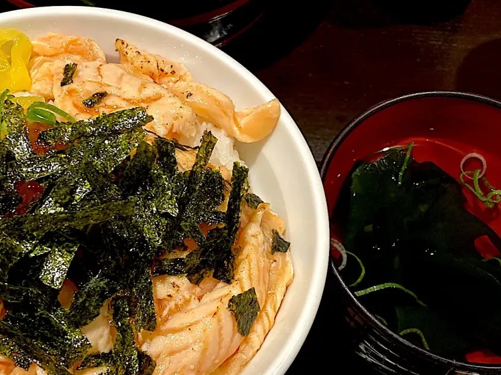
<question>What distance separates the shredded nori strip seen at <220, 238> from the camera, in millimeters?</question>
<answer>285</answer>
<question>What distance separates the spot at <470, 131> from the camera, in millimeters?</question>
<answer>369</answer>
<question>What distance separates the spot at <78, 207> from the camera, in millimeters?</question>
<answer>273</answer>
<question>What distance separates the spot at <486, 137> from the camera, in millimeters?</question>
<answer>369</answer>
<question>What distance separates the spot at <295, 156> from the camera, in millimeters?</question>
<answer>307</answer>
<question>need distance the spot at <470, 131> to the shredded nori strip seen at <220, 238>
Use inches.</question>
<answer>5.3</answer>
